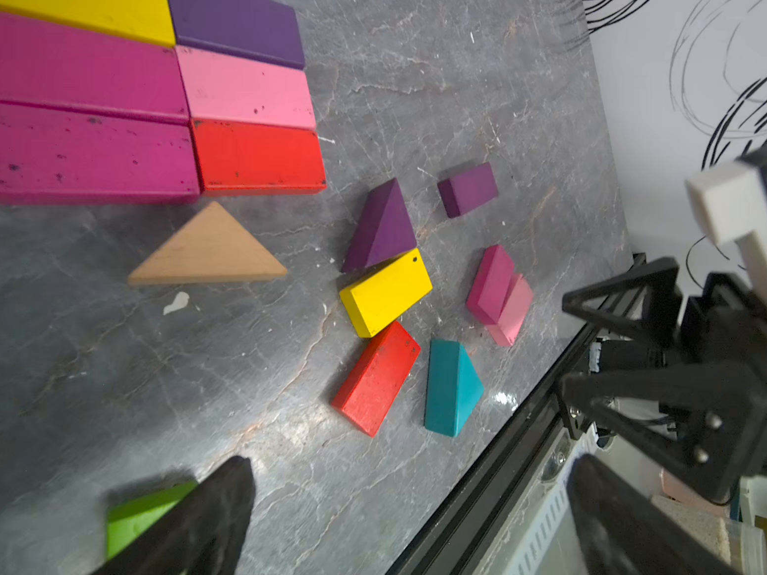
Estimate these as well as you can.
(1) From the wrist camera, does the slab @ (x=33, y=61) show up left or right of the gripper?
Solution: For the slab @ (x=33, y=61), it's left.
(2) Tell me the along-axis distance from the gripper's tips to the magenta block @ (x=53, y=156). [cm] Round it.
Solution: 6 centimeters or so.
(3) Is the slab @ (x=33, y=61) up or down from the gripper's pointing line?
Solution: To aim directly at the slab @ (x=33, y=61), the end effector must shift, in its own frame, up.
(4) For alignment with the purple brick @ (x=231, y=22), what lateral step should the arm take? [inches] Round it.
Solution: My estimate is 3 inches to the left.
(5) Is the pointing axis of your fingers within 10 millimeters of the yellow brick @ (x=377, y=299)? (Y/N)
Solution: N.
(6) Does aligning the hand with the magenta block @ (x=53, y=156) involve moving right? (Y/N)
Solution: N.
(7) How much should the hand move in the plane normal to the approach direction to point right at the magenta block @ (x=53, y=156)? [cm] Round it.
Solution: Move the gripper 12 centimeters to the left and 7 centimeters up.
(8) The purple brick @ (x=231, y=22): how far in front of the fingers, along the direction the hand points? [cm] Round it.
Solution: Approx. 13 centimeters.
